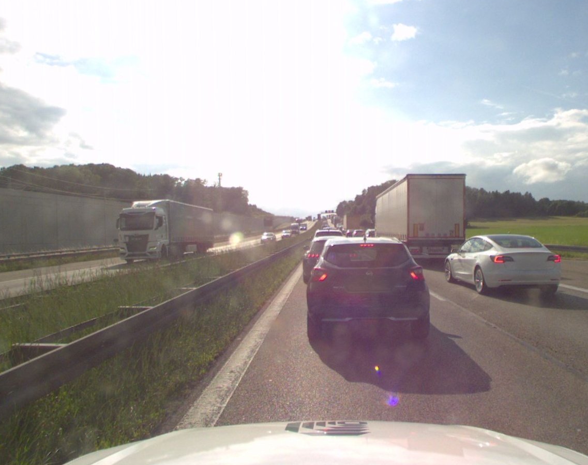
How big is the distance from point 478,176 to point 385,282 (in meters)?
16.6

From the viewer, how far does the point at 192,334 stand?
19.3ft

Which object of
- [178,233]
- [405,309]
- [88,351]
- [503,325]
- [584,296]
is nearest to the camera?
[88,351]

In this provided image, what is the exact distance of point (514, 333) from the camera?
286 inches

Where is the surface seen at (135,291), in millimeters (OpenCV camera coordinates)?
(-2041, 753, 6648)

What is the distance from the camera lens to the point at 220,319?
7.53 m

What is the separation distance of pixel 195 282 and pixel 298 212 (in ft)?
10.5

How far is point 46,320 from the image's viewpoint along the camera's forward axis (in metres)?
4.54

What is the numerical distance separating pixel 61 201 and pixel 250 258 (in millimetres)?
39199

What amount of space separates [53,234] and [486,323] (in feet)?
152

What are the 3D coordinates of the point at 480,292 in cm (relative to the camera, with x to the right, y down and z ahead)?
(453, 144, 1195)

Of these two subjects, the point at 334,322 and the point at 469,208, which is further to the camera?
the point at 469,208

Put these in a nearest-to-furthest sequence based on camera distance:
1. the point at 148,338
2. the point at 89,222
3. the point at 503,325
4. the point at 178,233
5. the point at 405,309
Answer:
the point at 148,338 → the point at 405,309 → the point at 503,325 → the point at 178,233 → the point at 89,222

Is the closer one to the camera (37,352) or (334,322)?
(37,352)

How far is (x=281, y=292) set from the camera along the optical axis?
1297cm

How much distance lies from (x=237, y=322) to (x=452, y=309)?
420 centimetres

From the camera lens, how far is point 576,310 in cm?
911

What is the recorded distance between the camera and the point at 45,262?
112 feet

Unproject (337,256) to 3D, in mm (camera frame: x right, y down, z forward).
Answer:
(626, 326, 7021)

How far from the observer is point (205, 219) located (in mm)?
44708

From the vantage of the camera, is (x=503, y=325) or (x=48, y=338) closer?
(x=48, y=338)

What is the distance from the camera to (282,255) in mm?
22500

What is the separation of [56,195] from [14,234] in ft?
24.2
